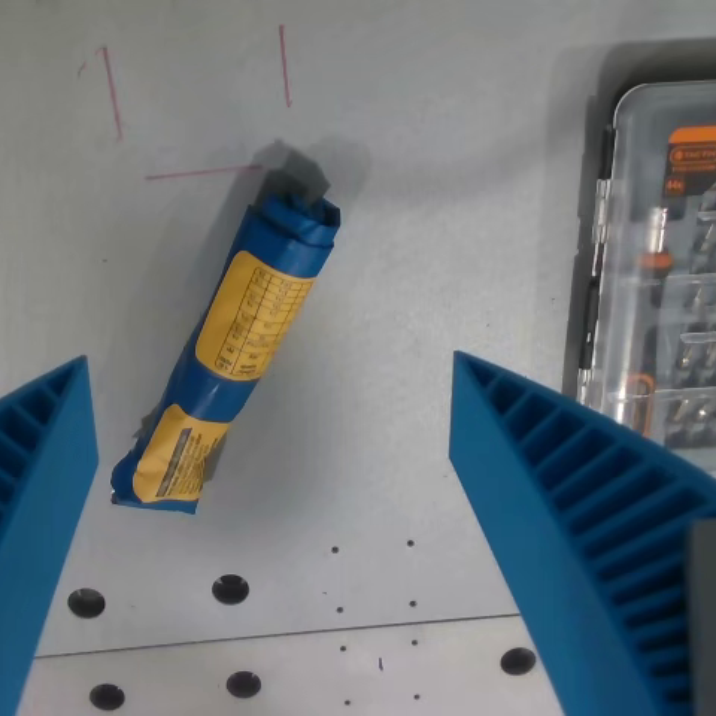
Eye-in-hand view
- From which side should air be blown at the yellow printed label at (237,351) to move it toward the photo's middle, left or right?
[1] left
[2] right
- 1
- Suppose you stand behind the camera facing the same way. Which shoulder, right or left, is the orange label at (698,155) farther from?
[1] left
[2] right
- 1
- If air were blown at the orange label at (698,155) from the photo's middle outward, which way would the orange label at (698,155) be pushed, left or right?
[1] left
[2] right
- 2
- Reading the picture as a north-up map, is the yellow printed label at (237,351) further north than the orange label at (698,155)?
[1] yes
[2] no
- 2
